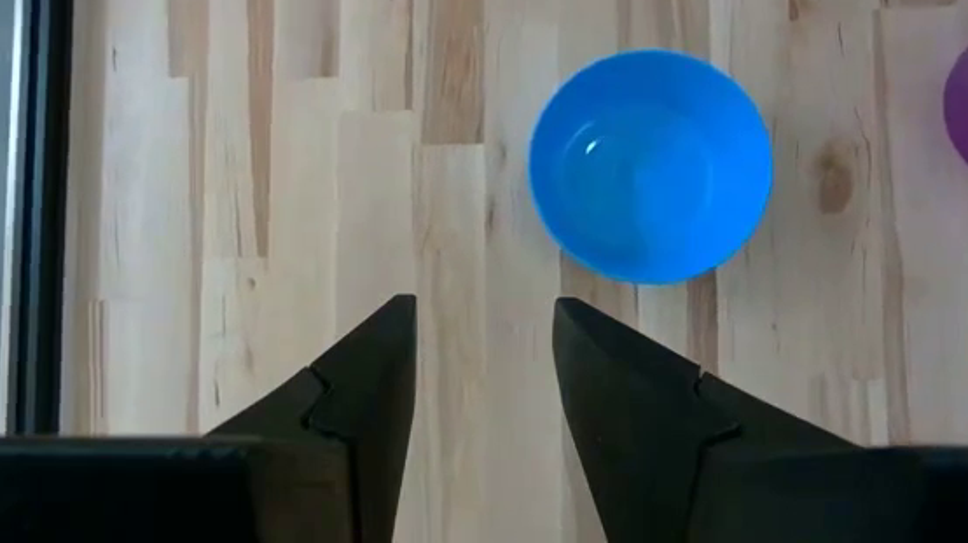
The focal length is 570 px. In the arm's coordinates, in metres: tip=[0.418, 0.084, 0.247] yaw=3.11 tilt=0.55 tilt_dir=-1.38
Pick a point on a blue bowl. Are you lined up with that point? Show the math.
Blue bowl: at (649, 170)
Spot straight below the gripper: (511, 340)
Error right in the picture ≈ 0.082 m
Error up in the picture ≈ 0.096 m
Picture right, in the arm's axes = (cos(yaw), sin(yaw)) = (cos(3.11), sin(3.11)) = (-1.000, 0.032)
Picture up, in the arm's axes = (-sin(yaw), cos(yaw)) = (-0.032, -1.000)
Move = error right × picture right + error up × picture up = 0.082 × (-1.000, 0.032) + 0.096 × (-0.032, -1.000) = (-0.085, -0.093) m
Target = tip + move = (0.418, 0.084) + (-0.085, -0.093) = (0.333, -0.009) m
Length of the move = √((-0.085)² + (-0.093)²) = 0.126 m
Lined up (within 0.02 m)? 0.126 ≥ 0.02, so no
